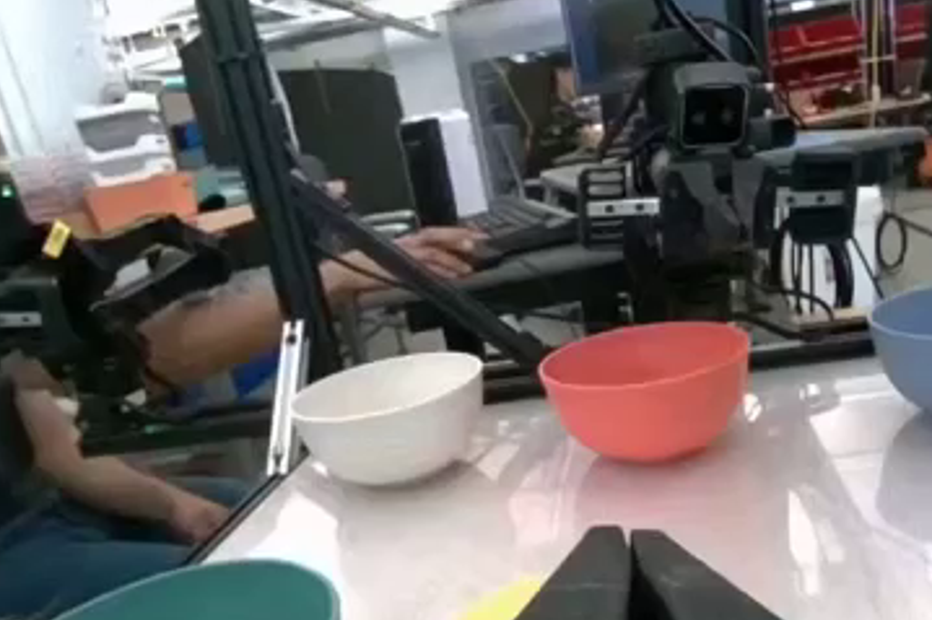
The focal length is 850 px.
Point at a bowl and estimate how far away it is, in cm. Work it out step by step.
Pixel: (606, 393)
Edges: (546, 391), (743, 391)
Apparent size = 743 - 546 = 197 px
True size ≈ 13.3 cm
Depth = focal length * true size / apparent size = 850 * 13.3 / 197 = 57.4 cm
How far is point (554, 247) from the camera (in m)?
1.248
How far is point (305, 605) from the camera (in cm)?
37.5
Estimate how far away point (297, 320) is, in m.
0.779
